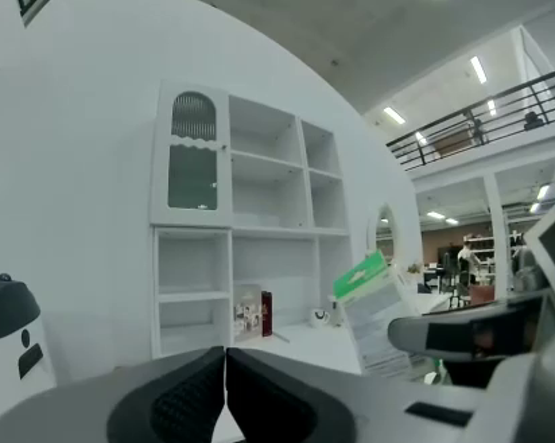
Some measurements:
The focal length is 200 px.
> How much distance lies between the packet near <377, 309> and the point at <146, 94>, point to point?
About 134.7 centimeters.
> Is the point at <323, 226> set back farther from the camera than the packet near <377, 309>? True or false?
True.
> Would you say the point at <373, 112> sits under 1000 centimeters away from the camera? True or false?
True.
> How far is the point at <146, 94> from where the picture was taken?
About 90.6 centimeters.
> I need the actual distance from the point at <323, 226> to the point at <373, 112>, not the on-screen one.
About 552.2 centimeters.
